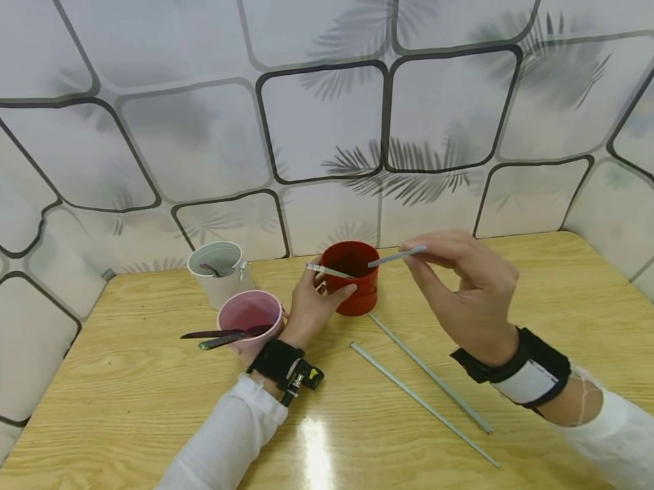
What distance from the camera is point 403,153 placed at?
0.569 meters

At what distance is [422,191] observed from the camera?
61.7 centimetres

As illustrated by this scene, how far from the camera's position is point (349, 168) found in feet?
1.890

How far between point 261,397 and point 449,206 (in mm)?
497

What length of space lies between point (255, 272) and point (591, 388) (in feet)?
1.748

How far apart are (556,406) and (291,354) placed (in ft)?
0.914

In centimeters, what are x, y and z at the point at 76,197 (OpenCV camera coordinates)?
(-42.7, -8.9, 53.4)

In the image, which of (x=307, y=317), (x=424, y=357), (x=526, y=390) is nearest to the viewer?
(x=526, y=390)

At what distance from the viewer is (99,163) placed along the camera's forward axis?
1.573ft

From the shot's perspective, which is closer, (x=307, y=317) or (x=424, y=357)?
(x=307, y=317)

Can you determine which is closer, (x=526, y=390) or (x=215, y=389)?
(x=526, y=390)

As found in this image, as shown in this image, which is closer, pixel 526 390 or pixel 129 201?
pixel 526 390

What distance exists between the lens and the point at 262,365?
0.411m

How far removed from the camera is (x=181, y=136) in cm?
48.0

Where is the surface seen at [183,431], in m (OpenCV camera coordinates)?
(-0.202, 0.292, 0.449)

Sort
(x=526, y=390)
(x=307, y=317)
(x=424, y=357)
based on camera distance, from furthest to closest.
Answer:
1. (x=424, y=357)
2. (x=307, y=317)
3. (x=526, y=390)

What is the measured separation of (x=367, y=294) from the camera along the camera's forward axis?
53.1cm

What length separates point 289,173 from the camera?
0.567m

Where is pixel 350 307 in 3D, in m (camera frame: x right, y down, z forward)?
(0.038, 0.114, 0.539)

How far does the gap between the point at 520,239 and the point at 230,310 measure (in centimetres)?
61.0

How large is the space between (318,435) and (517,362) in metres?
0.279

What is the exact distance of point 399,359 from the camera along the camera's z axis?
0.513 meters

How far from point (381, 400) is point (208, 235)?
0.435 meters
